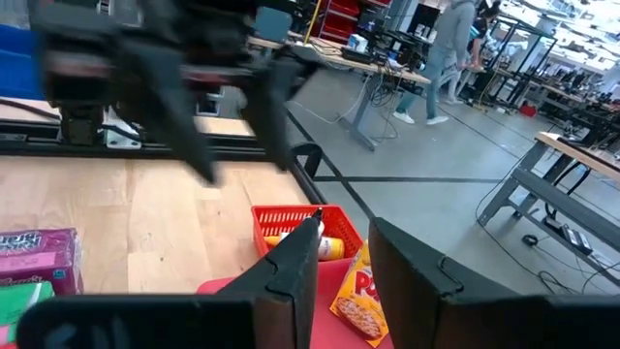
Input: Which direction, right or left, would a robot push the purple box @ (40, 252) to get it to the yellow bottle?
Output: Right.
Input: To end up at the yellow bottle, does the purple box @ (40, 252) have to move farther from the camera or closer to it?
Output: Farther.
